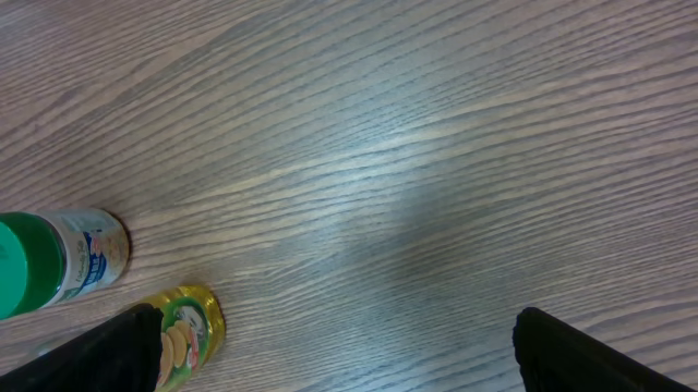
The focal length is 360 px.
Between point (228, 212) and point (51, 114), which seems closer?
point (228, 212)

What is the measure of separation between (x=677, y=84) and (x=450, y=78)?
14.7 centimetres

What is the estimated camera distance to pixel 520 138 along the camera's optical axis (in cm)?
24.7

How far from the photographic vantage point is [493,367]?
0.824ft

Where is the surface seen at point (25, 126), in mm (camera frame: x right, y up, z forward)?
(-276, 58, 302)

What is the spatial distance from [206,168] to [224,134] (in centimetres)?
3.0

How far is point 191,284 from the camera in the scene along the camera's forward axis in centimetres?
28.2

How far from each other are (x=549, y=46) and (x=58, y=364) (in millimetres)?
296

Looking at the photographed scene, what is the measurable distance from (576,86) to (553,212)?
8.9cm

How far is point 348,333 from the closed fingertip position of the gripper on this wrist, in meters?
0.184

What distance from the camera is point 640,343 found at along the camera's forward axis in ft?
0.781

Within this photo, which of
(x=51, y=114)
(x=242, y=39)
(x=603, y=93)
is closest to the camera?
(x=603, y=93)

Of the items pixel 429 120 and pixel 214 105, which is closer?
pixel 429 120

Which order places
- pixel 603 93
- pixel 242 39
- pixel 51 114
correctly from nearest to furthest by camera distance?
pixel 603 93, pixel 242 39, pixel 51 114

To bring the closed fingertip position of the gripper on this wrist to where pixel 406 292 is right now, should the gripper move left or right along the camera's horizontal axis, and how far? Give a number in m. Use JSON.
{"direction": "right", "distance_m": 0.044}

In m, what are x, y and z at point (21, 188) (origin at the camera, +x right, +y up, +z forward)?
(-0.281, 0.005, 0.303)

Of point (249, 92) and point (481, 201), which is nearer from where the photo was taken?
point (481, 201)

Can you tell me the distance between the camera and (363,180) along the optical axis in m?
0.262

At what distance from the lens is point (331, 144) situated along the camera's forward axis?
26.5 centimetres

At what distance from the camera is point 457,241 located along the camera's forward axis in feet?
0.832

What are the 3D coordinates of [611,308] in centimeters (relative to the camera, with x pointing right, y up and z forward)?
(18.2, -7.9, 24.0)

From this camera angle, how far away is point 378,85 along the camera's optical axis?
0.260 m

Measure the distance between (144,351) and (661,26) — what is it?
0.335 m

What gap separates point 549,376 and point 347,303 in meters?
0.194

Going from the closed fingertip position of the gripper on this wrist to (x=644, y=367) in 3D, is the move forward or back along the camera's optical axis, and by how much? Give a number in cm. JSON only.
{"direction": "back", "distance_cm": 3.2}

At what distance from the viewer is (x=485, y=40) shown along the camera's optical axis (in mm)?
249

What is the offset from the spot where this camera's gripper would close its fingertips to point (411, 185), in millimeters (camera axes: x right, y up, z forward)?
(48, 41, 163)
